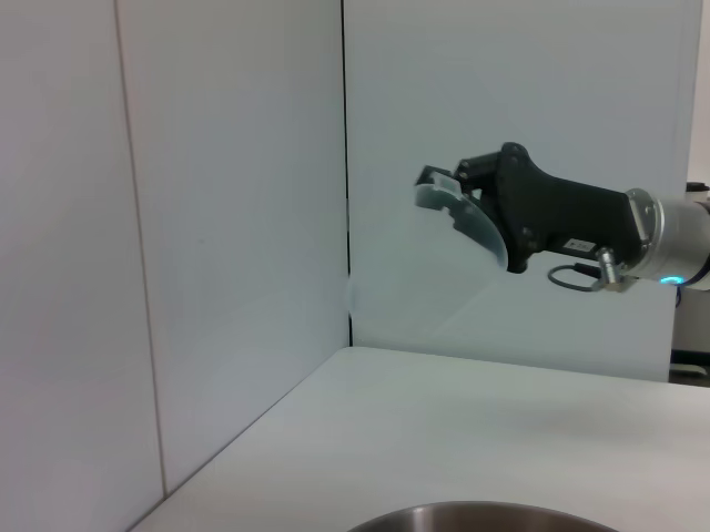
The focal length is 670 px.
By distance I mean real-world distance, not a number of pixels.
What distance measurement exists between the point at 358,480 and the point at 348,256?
376 millimetres

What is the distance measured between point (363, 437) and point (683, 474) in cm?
28.7

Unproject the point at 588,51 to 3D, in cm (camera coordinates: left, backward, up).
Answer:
(-26.3, -74.4, 23.8)

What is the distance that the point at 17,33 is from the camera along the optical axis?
1.312 ft

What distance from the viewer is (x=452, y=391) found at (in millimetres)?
771

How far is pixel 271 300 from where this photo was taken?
0.717 meters

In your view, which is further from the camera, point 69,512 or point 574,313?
point 574,313

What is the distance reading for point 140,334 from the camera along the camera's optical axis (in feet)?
1.715

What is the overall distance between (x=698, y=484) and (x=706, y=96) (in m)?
2.184

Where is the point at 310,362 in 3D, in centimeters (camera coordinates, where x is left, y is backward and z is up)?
(4.6, -82.4, -11.5)

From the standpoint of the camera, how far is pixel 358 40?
83.6cm

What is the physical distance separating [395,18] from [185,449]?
0.545 m

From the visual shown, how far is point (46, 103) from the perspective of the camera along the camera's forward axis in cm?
42.3

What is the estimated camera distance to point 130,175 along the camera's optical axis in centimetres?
49.9

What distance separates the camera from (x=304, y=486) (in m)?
0.590

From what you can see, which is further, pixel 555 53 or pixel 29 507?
pixel 555 53

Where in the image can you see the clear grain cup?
[473, 221]

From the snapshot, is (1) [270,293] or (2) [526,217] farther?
(1) [270,293]
